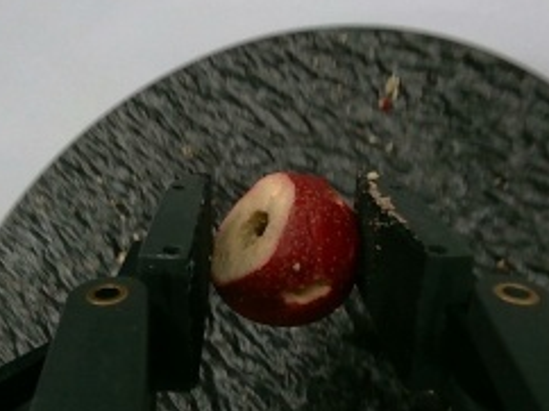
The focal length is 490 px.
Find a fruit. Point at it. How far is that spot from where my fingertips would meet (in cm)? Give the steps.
Where the fingertips would meet: at (289, 216), depth: about 11.2 cm
Fruit: at (286, 237), depth: about 9.1 cm
Forward = object depth - fingertip depth = 9.1 - 11.2 = -2.1 cm
Right of the fingertips: about -0.2 cm
Down from the fingertips: about 0.3 cm
Straight-line distance = sqrt(forward^2 + right^2 + down^2) = sqrt((-2.1)^2 + (-0.2)^2 + 0.3^2) = 2.1 cm
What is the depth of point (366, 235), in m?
0.095
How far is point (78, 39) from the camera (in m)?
0.313
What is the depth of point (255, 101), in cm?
18.2
